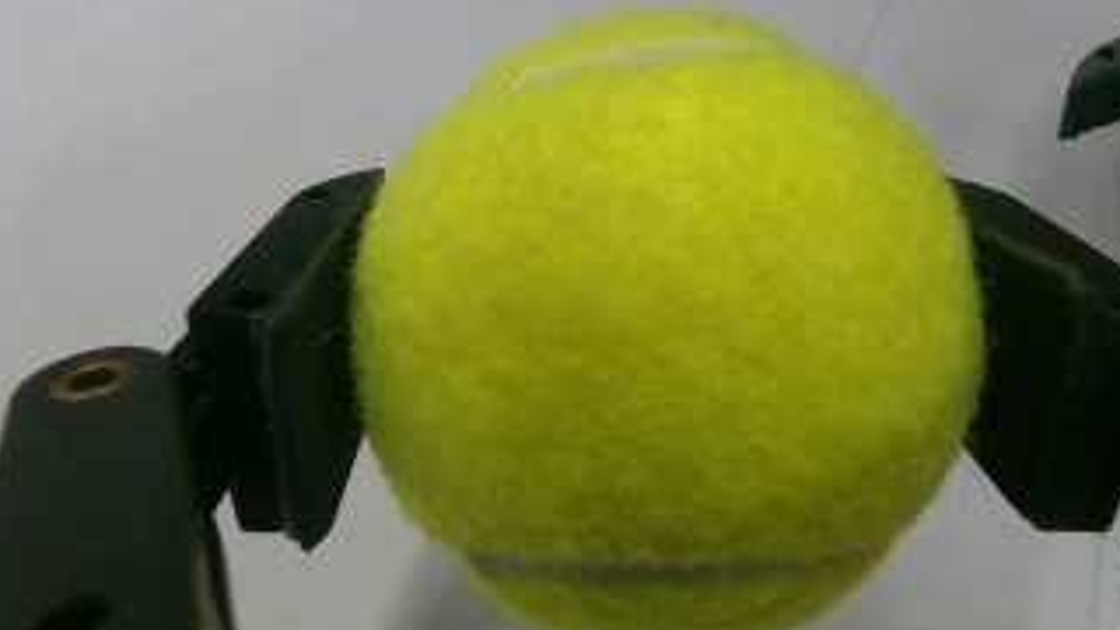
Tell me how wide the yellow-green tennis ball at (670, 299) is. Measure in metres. That'd be about 0.065 metres.
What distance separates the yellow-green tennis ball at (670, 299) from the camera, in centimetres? Approximately 6.8 centimetres.
